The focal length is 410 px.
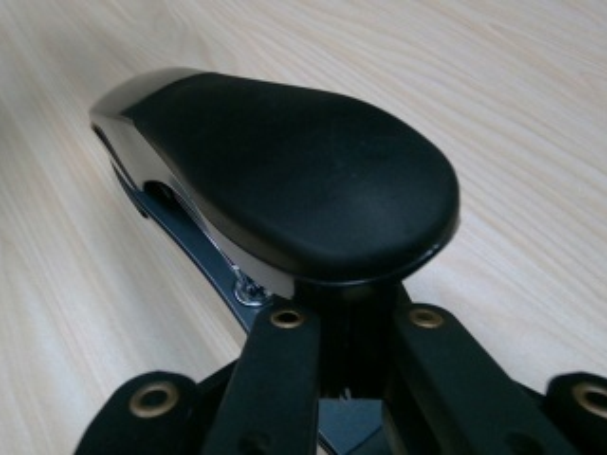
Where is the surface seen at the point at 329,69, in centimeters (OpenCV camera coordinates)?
(1.8, -11.5, 29.8)

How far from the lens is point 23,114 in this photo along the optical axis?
0.979 ft

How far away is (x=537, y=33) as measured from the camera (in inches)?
11.89

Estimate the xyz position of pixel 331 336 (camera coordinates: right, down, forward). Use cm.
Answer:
(0.5, 2.1, 8.1)

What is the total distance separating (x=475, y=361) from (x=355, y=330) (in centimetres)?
2.4

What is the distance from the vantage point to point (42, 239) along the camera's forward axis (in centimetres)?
24.4

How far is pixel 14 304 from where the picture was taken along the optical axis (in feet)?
0.74

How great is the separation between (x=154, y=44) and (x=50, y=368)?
0.825ft

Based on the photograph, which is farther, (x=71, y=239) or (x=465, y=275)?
(x=71, y=239)

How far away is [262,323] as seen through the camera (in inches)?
2.91

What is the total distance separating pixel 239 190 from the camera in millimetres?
88

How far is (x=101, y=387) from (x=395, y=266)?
18.5 cm

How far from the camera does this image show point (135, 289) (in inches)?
8.81

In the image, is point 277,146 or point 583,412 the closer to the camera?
point 583,412

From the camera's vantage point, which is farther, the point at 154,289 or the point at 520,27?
the point at 520,27

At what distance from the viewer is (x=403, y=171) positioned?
83 millimetres

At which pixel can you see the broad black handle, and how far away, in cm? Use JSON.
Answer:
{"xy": [302, 171], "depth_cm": 8.7}

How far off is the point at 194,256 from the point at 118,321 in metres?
0.05
